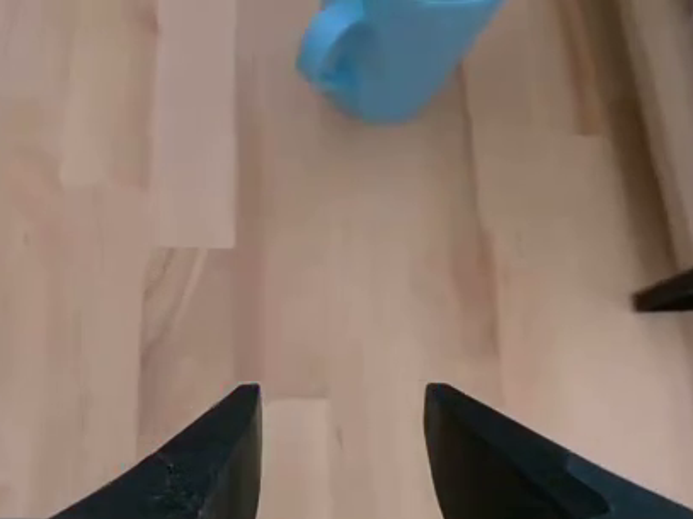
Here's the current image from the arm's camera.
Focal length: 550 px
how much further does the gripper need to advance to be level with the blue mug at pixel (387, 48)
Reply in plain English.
Only counting the approach direction, the blue mug at pixel (387, 48) is forward of the fingertip plane by 19.2 centimetres.

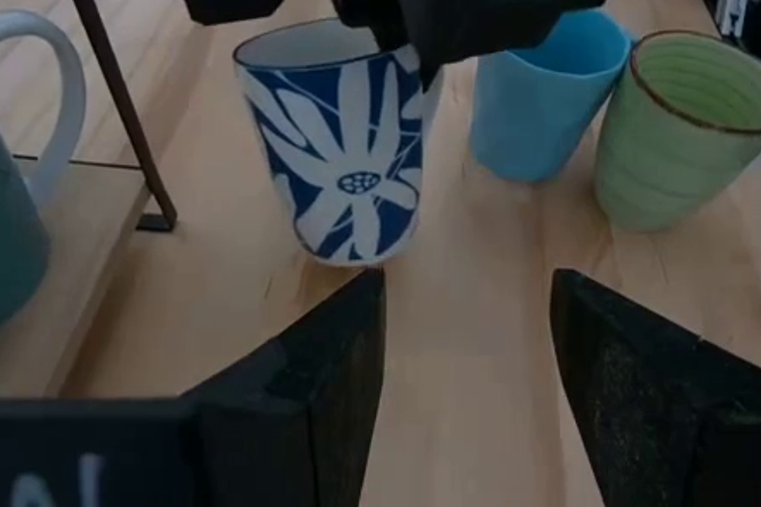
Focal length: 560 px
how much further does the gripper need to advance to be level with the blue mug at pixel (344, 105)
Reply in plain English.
Only counting the approach direction, the blue mug at pixel (344, 105) is forward of the fingertip plane by 13.5 centimetres.

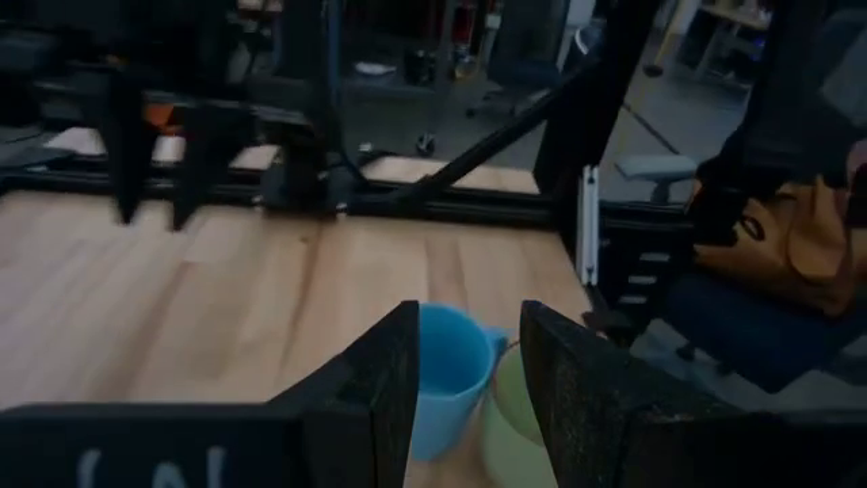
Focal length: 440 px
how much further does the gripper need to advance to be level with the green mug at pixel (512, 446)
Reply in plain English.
Only counting the approach direction, the green mug at pixel (512, 446) is forward of the fingertip plane by 12.3 centimetres.

